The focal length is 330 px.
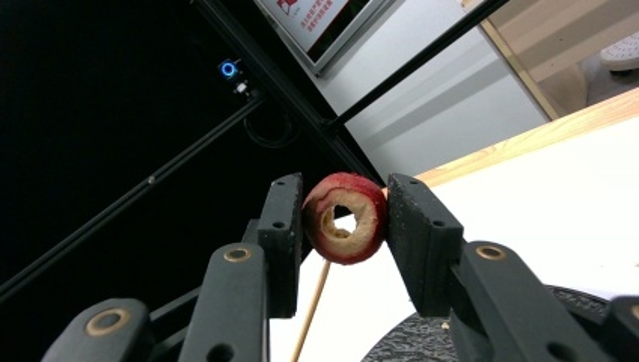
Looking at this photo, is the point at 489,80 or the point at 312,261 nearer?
the point at 312,261

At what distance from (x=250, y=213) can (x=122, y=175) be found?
0.469 meters

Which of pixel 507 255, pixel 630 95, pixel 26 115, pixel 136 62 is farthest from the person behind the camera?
pixel 136 62

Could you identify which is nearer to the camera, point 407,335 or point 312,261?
point 407,335

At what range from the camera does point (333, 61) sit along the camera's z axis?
154.3 cm

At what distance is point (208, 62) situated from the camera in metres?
1.366

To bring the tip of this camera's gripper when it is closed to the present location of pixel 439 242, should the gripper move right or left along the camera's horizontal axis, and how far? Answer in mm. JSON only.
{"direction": "right", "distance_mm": 17}

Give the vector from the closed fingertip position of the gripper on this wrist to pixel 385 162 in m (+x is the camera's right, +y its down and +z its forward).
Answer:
(0.337, -0.103, 1.601)

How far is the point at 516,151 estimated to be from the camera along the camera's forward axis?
0.391 meters

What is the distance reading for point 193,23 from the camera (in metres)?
1.355

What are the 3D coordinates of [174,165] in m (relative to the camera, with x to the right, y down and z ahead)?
(-0.515, -0.055, 1.163)

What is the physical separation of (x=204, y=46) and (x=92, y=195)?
740mm

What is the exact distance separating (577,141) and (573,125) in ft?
0.216

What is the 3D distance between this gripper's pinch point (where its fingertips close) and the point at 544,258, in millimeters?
195

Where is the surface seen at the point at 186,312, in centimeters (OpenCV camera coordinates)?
(-2.6, 2.6, 6.4)

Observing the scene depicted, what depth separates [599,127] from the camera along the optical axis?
0.314m

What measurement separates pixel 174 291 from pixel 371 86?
46.12 inches

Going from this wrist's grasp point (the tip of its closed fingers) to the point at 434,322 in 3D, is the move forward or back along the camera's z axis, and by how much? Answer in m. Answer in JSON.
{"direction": "forward", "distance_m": 0.115}

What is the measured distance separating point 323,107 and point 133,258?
3.246 feet

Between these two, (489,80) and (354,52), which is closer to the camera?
(489,80)

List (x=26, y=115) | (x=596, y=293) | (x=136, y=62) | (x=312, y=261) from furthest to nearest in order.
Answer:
(x=136, y=62) > (x=26, y=115) > (x=312, y=261) > (x=596, y=293)

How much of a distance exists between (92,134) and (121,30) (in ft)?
1.369

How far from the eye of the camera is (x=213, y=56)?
4.539 feet

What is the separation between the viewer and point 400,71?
3.688 ft

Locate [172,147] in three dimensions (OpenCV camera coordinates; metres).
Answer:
(-0.537, -0.123, 1.199)

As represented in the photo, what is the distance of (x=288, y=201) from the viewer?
3.52 inches

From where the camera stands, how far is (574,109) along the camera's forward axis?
1.390 meters
